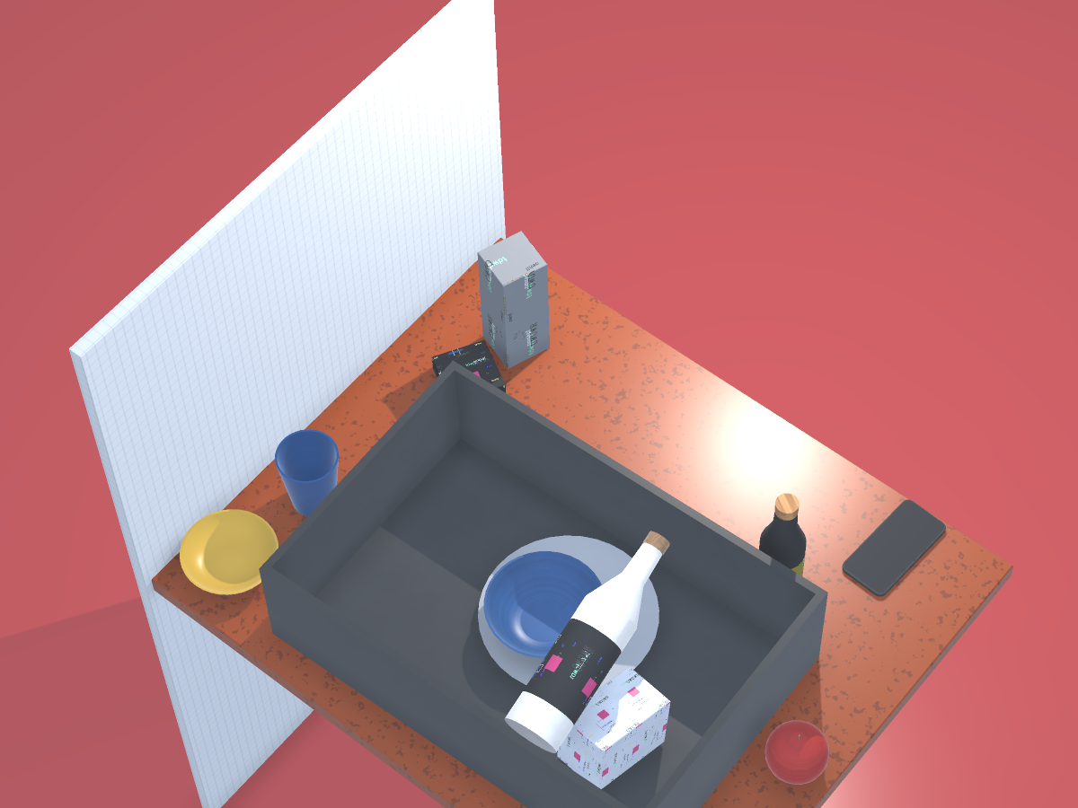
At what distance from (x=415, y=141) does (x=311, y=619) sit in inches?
25.42

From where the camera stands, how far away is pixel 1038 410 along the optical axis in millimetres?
4583

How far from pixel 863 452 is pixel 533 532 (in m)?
1.086

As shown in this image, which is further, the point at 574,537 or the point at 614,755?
the point at 574,537

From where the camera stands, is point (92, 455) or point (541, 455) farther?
point (92, 455)

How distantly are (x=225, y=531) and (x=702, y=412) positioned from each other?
67.9cm

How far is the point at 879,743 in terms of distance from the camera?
4.238m

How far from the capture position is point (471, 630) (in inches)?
139.15

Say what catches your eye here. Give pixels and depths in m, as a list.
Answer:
- box (514, 299): 3.645 m
- cup (307, 468): 3.647 m

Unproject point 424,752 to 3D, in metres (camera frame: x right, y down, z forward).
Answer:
(-0.147, 0.449, 3.440)

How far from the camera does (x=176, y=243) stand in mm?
4821

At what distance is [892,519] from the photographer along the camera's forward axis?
11.845 ft

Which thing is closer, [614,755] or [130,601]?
[614,755]

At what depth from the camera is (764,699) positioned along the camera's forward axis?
3374 mm

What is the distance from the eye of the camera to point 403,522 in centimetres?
362.9

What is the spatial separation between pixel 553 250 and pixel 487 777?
5.185ft

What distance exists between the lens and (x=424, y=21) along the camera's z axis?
5106mm

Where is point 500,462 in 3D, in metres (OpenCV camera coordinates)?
(-0.052, 0.081, 3.676)
